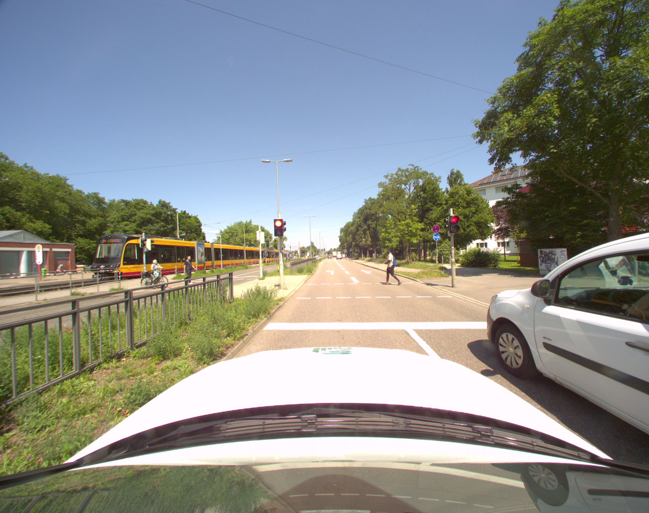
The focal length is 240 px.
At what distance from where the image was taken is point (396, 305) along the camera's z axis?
7.17m

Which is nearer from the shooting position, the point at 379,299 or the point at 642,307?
the point at 642,307

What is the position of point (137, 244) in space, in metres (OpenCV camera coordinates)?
(-14.35, -0.81, 18.23)

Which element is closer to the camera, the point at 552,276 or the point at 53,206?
the point at 552,276

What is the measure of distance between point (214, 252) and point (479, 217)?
32.8m

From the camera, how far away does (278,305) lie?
695 centimetres

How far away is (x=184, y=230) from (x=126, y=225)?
15715 mm

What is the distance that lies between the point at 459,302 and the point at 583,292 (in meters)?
5.30

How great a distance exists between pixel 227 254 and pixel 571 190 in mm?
34528

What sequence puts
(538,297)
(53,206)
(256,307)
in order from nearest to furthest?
1. (538,297)
2. (256,307)
3. (53,206)

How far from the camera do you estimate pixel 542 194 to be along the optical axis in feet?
46.2

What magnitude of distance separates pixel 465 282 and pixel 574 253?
32.1 feet

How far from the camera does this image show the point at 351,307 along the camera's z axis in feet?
22.6

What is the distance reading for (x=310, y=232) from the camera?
1759 inches

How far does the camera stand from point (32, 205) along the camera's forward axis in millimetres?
45424

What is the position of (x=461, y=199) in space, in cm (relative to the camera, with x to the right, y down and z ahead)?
(1636, -675, 3006)

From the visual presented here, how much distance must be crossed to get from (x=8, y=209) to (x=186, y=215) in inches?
1412

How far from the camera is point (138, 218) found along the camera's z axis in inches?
2049

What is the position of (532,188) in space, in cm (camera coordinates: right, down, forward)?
(1185, -380, 1417)

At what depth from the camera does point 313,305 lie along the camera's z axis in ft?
24.1

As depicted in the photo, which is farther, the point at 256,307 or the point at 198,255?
the point at 198,255

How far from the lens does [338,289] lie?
10399 millimetres

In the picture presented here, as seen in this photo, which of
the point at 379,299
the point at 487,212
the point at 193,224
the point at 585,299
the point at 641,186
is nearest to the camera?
the point at 585,299
